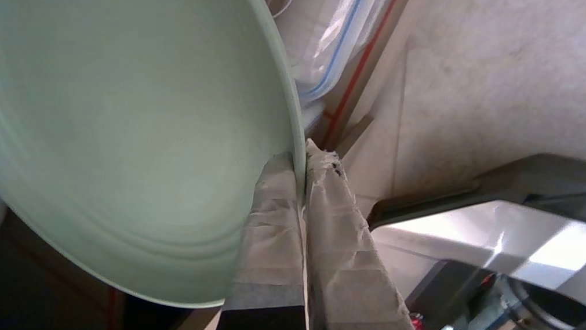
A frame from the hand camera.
Question: Of the blue-edged lid seen at [337, 34] and the dish seen at [99, 122], which sits deeper in the scene? Format: JSON
Answer: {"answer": "blue-edged lid"}

Question: How much distance separates the camera from point [43, 26]? In millimeters, please. Format: JSON
Answer: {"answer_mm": 165}

Question: How far into the scene is point [415, 243], counting from the camera? In millimeters, please. Format: JSON
Answer: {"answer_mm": 495}

Question: Estimate depth: point [201, 133]. In millimeters, please. Format: JSON
Answer: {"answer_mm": 170}

Question: What distance separates point [448, 288] from the dish seen at [99, 122]? In millimeters, please. Format: JSON
Answer: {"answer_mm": 473}

